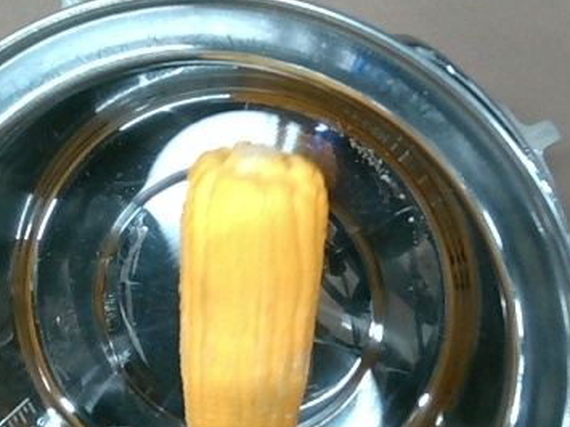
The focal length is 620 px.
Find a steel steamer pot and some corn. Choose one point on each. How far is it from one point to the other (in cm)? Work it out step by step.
Steel steamer pot: pixel (10, 323), depth ≈ 25.7 cm
Corn: pixel (252, 230), depth ≈ 19.0 cm
Difference in the image plane ≈ 10.9 cm
Depth difference = 25.7 - 19.0 = 6.7 cm
Total distance = sqrt(difference in the image plane^2 + depth difference^2) = sqrt(10.9^2 + 6.7^2) = 12.8 cm
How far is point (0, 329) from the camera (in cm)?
25.3
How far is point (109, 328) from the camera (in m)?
0.28
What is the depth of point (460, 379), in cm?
23.3
